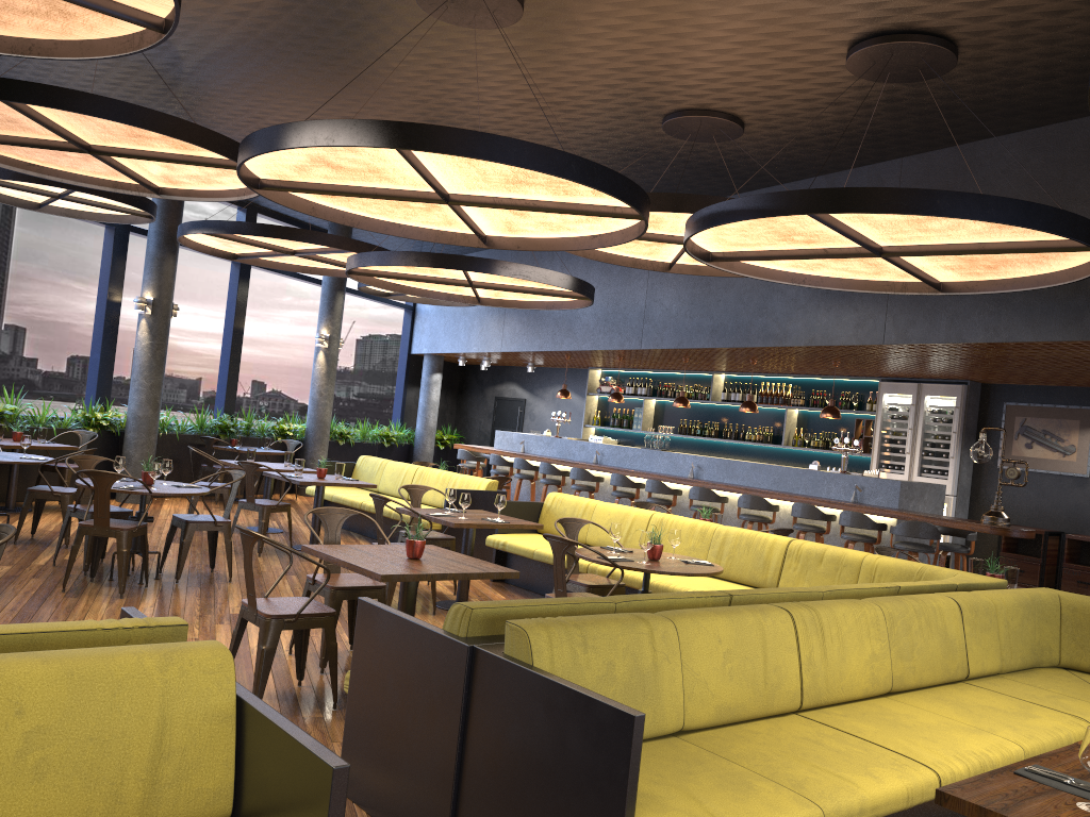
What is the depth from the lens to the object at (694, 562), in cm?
648.7
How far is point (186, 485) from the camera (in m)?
7.776
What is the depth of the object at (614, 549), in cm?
671.0
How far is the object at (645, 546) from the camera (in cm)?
620.2
